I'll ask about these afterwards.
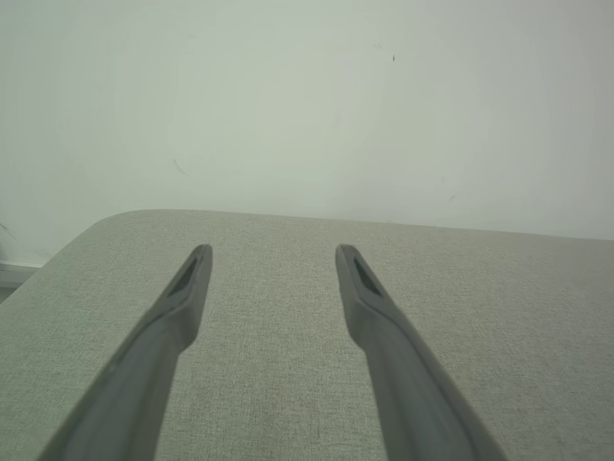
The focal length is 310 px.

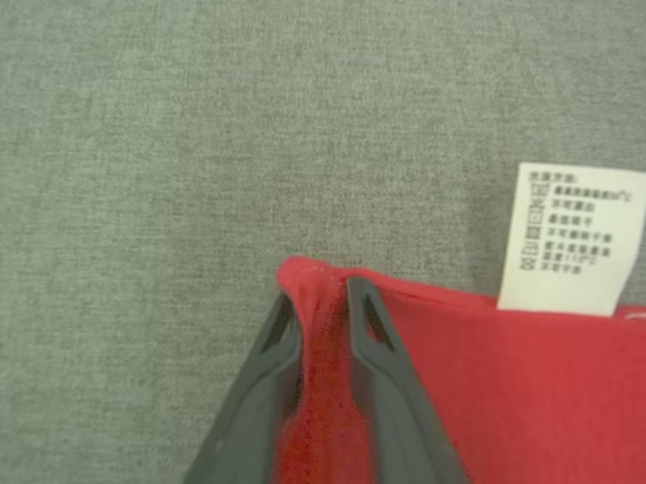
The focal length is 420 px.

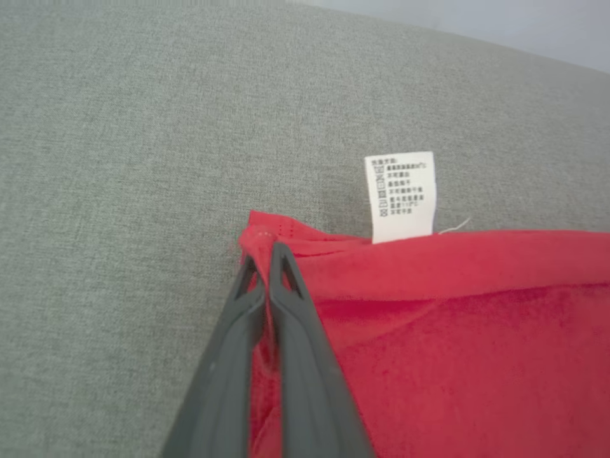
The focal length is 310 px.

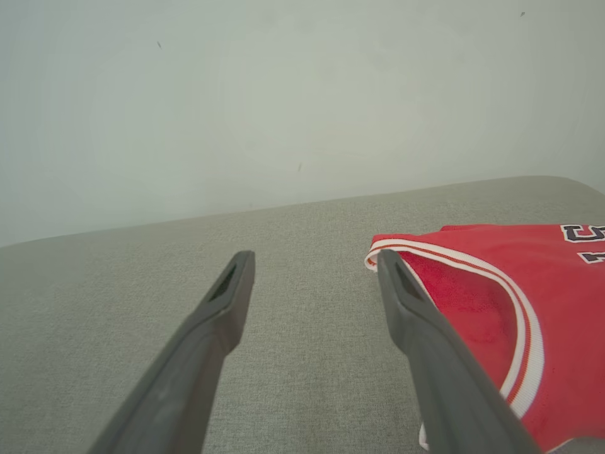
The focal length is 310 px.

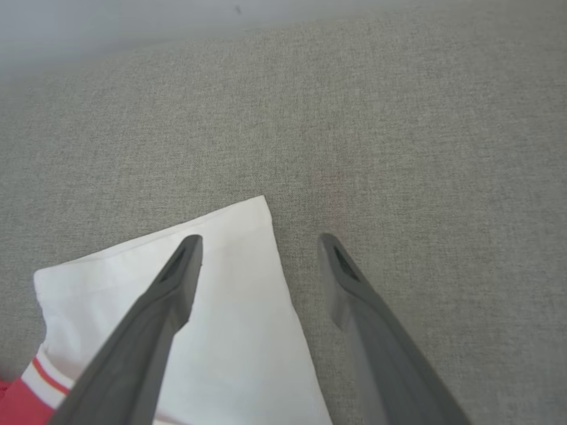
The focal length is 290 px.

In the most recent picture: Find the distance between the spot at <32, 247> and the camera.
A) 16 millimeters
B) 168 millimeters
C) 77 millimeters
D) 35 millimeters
B

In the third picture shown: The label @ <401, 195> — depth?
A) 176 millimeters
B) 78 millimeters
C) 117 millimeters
C

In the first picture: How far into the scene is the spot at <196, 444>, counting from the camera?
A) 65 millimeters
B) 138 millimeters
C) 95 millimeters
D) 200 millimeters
D

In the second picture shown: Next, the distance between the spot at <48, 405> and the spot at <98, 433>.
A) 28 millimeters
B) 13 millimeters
B

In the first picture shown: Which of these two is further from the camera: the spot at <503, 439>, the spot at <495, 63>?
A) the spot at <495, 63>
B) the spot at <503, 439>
A

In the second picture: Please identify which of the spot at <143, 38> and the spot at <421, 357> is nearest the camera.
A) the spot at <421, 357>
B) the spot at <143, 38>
A

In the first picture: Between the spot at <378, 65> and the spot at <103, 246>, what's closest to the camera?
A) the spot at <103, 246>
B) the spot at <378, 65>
A

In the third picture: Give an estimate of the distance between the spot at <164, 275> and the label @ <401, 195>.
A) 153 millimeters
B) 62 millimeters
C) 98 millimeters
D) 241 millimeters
C

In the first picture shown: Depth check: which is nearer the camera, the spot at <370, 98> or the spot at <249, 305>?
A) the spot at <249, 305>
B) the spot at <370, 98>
A

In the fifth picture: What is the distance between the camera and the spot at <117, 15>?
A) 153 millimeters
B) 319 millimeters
B

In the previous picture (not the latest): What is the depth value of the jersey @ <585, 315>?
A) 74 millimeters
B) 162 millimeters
B

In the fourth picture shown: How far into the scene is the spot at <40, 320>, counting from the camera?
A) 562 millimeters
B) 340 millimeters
B

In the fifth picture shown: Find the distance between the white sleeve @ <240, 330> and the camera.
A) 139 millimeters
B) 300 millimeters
A

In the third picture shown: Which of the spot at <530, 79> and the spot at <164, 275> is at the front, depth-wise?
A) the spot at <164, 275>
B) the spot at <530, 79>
A

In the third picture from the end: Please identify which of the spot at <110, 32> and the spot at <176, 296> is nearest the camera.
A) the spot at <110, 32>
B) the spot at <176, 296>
B

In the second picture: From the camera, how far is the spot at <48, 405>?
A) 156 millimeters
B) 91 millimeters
B

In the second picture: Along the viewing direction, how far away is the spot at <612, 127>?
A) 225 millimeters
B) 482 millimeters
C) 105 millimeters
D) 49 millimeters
C

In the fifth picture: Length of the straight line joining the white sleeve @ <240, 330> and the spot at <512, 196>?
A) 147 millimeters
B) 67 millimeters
A

